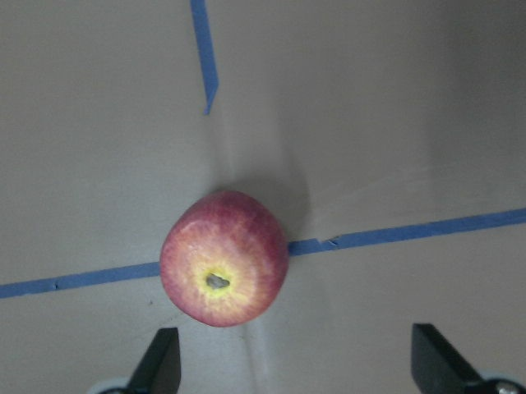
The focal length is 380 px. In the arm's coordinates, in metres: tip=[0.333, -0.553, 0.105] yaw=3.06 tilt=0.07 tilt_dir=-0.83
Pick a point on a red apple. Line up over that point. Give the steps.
Red apple: at (225, 254)
Spot straight below the gripper: (290, 270)
Offset right in the image ≈ -0.033 m
Offset up in the image ≈ 0.026 m
Image right, in the arm's axes = (cos(yaw), sin(yaw)) = (cos(3.06), sin(3.06)) = (-0.997, 0.082)
Image up, in the arm's axes = (-sin(yaw), cos(yaw)) = (-0.082, -0.997)
Move = offset right × image right + offset up × image up = -0.033 × (-0.997, 0.082) + 0.026 × (-0.082, -0.997) = (0.031, -0.029) m
New position = tip + move = (0.333, -0.553) + (0.031, -0.029) = (0.364, -0.582) m
Distance to move = √(0.031² + (-0.029)²) = 0.042 m
Lined up to begin with (within 0.02 m)? 0.042 ≥ 0.02, so no
